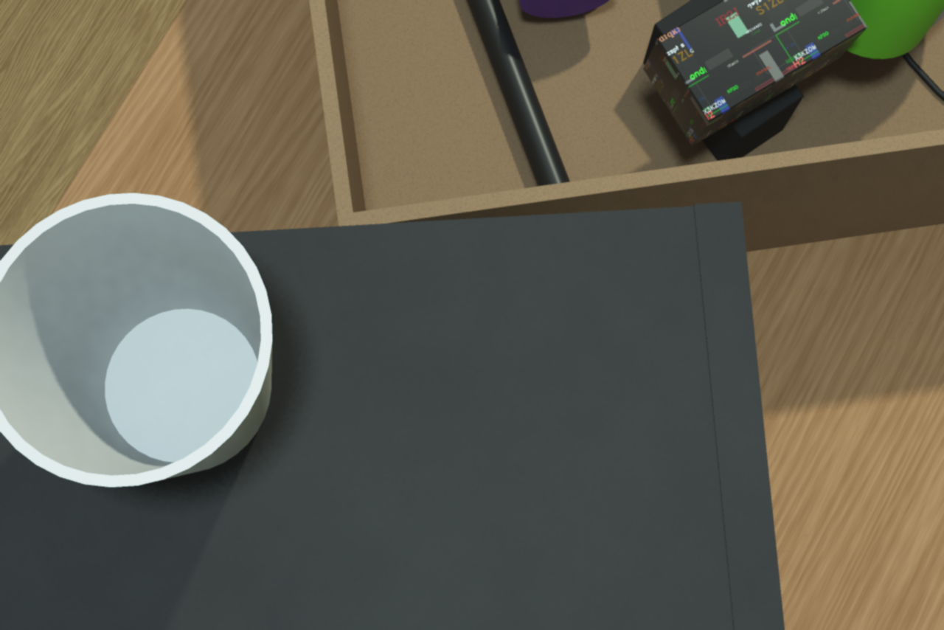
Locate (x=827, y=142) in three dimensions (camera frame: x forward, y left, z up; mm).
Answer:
(1120, -281, 137)

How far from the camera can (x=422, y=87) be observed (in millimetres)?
1131

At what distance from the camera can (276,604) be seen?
17.80 inches

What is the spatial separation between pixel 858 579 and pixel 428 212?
441 mm

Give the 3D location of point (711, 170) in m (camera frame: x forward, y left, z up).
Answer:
(0.889, -0.150, 0.091)

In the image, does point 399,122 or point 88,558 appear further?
point 399,122

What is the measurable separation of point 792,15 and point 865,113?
0.688ft

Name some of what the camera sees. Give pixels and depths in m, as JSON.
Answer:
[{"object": "cup", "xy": [131, 342], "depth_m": 0.466}]

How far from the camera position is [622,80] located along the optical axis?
3.713ft

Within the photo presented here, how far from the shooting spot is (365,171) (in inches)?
43.95

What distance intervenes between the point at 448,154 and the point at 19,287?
73.9 centimetres

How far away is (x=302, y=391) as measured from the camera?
46.6 cm

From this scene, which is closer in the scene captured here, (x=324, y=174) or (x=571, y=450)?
(x=571, y=450)

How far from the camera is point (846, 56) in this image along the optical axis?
1.135 metres

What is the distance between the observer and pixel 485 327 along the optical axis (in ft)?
1.545

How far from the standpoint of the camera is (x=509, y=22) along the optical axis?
1142 mm

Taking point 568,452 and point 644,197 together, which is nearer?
point 568,452

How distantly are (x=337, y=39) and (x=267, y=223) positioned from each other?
0.538 feet
